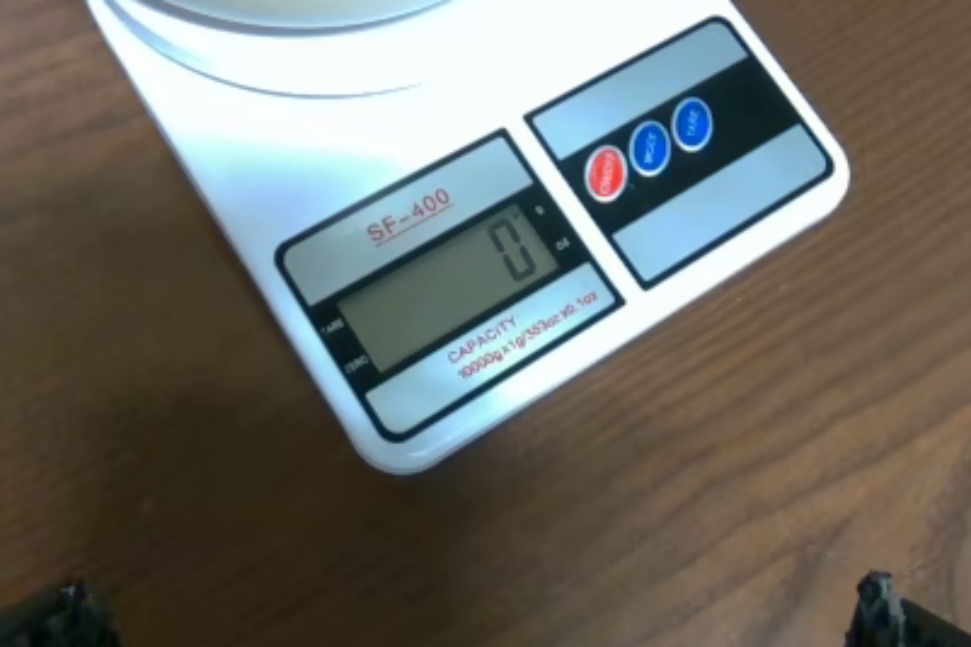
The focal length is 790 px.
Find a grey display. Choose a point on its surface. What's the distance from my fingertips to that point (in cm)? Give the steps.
Where the fingertips would meet: pixel (478, 641), depth ≈ 9.5 cm
Grey display: pixel (475, 267), depth ≈ 19.1 cm
Forward = object depth - fingertip depth = 19.1 - 9.5 = 9.6 cm
Right of the fingertips ≈ -0.2 cm
Down from the fingertips ≈ -5.7 cm
Total distance = sqrt(forward^2 + right^2 + down^2) = sqrt(9.6^2 + (-0.2)^2 + (-5.7)^2) = 11.2 cm
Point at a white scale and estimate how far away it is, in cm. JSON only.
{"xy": [536, 153], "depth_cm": 20.1}
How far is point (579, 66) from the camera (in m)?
0.209
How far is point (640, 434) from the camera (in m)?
0.198
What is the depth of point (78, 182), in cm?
21.5
